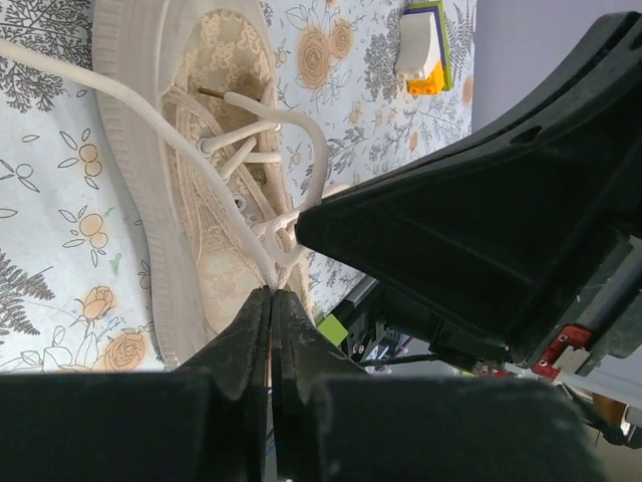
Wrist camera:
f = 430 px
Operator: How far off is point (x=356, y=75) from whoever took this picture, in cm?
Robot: 39.1 cm
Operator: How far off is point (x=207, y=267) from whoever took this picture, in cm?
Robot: 21.6 cm
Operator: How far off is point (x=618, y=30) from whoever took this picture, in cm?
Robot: 13.1 cm
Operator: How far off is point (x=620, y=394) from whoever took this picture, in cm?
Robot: 39.2 cm
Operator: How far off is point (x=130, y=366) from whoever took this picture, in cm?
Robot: 25.4 cm
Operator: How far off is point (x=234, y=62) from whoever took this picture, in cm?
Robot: 22.3 cm
